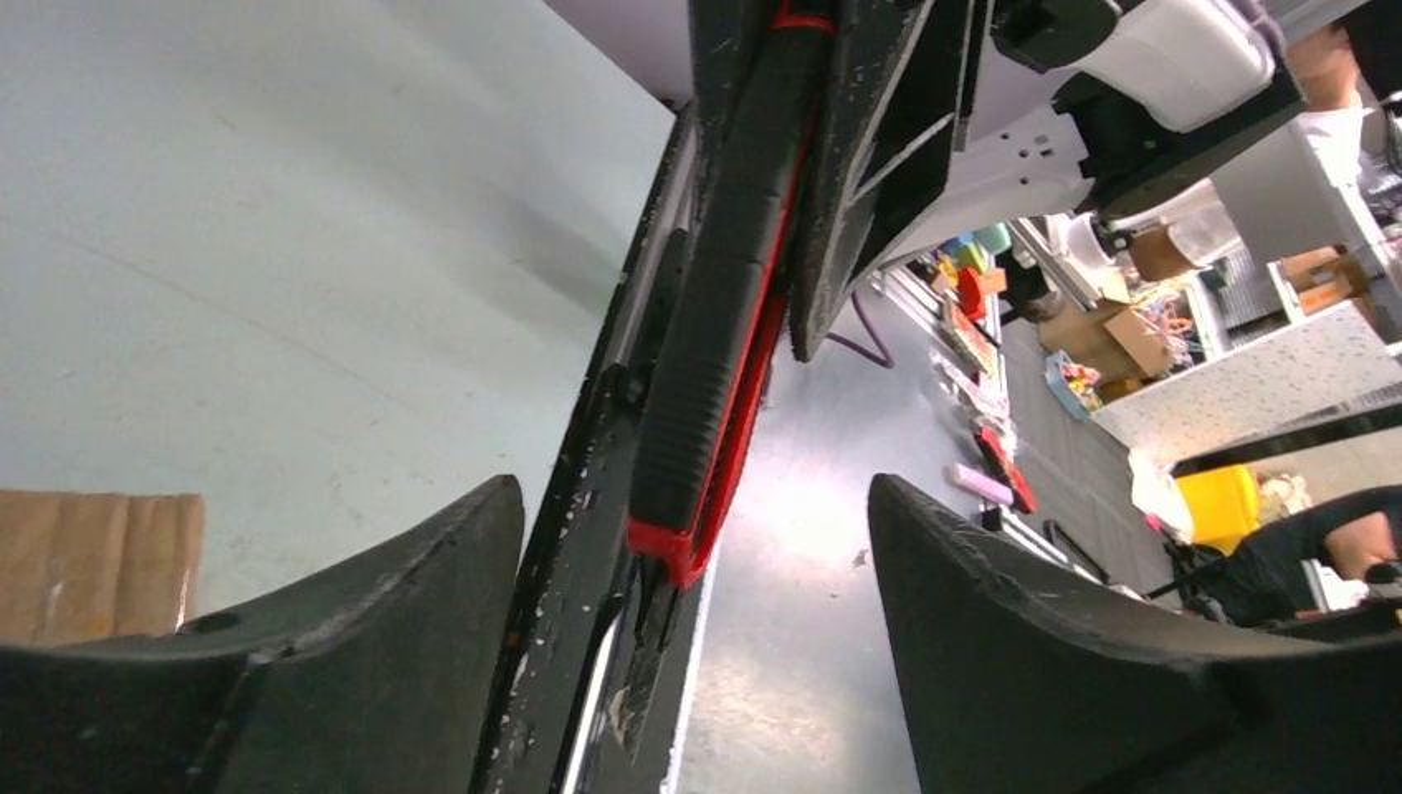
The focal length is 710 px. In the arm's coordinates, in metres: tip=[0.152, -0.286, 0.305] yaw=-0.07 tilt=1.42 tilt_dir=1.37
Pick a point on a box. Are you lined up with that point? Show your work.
Box: pixel (100, 550)
Where the gripper would land, going straight down: (694, 483)
Error right in the picture ≈ -0.096 m
Error up in the picture ≈ 0.007 m, ignoring height (the point only appears below the landing spot because of the viewpoint)
Picture right, in the arm's axes = (cos(yaw), sin(yaw)) = (cos(-0.07), sin(-0.07)) = (0.998, -0.070)
Picture up, in the arm's axes = (-sin(yaw), cos(yaw)) = (0.070, 0.998)
Move = error right · picture right + error up · picture up = -0.096 · (0.998, -0.070) + 0.007 · (0.070, 0.998) = (-0.095, 0.014) m
Goal = tip + move = (0.152, -0.286) + (-0.095, 0.014) = (0.057, -0.272) m
Distance to move = √((-0.095)² + 0.014²) = 0.096 m
Lined up (within 0.02 m)? 0.096 ≥ 0.02, so no
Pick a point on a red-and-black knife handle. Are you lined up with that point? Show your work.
Red-and-black knife handle: pixel (708, 346)
Where the gripper would land, going straight down: (694, 483)
Error right in the picture ≈ -0.010 m
Error up in the picture ≈ 0.021 m
Picture right, in the arm's axes = (cos(yaw), sin(yaw)) = (cos(-0.07), sin(-0.07)) = (0.998, -0.070)
Picture up, in the arm's axes = (-sin(yaw), cos(yaw)) = (0.070, 0.998)
Move = error right · picture right + error up · picture up = -0.010 · (0.998, -0.070) + 0.021 · (0.070, 0.998) = (-0.009, 0.022) m
Goal = tip + move = (0.152, -0.286) + (-0.009, 0.022) = (0.143, -0.264) m
Distance to move = √((-0.009)² + 0.022²) = 0.024 m
Lined up (within 0.02 m)? 0.024 ≥ 0.02, so no
